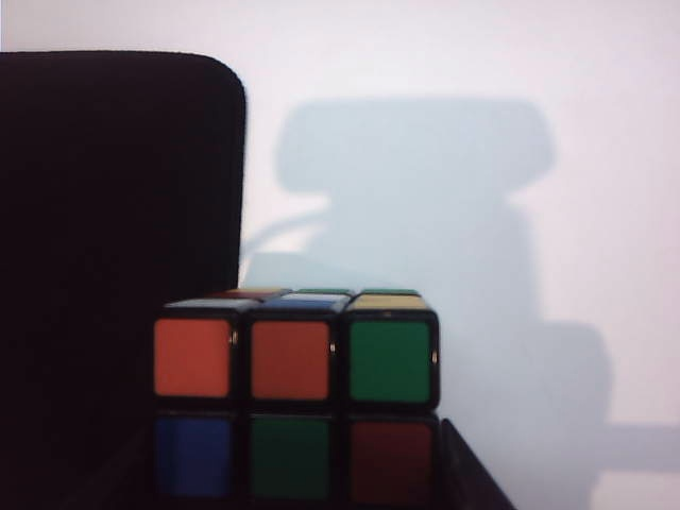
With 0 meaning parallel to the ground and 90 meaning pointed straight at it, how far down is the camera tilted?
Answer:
85°
